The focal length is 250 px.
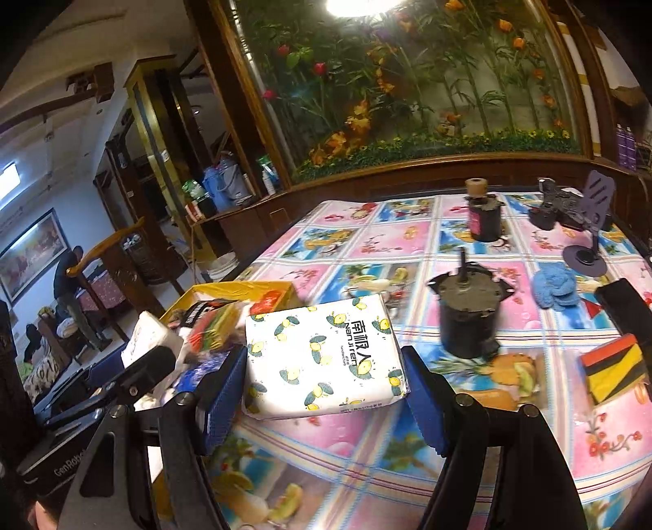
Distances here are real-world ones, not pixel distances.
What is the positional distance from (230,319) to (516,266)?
1.196 feet

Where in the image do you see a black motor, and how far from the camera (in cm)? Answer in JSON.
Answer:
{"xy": [469, 322], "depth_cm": 16.7}

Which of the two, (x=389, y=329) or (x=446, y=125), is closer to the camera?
(x=389, y=329)

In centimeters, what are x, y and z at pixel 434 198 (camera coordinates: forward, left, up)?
(54.1, -27.4, 20.2)

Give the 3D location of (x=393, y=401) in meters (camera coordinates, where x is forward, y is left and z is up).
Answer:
(0.095, -0.030, -0.051)

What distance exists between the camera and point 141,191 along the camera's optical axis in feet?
9.472

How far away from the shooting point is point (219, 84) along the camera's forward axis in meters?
1.218

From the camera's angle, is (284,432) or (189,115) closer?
(284,432)

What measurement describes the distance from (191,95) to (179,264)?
296.3 cm

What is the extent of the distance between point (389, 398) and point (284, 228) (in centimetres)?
62.0

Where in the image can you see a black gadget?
(556,208)

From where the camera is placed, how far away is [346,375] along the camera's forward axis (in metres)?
0.102

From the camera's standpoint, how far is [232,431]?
204 mm

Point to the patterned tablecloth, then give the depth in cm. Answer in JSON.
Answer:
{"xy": [367, 428], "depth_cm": 17.3}

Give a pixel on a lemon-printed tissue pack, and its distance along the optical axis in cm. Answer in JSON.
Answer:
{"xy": [322, 351], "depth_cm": 10.9}

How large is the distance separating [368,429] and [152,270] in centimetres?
395.3

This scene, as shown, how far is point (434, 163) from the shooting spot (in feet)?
3.430

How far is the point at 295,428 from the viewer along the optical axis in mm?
193

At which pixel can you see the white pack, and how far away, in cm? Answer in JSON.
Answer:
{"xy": [149, 332], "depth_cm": 13.8}

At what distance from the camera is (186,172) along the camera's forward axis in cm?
187.4

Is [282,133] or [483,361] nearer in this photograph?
[483,361]

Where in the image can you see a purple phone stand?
(591, 212)

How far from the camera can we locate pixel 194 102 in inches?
124.47
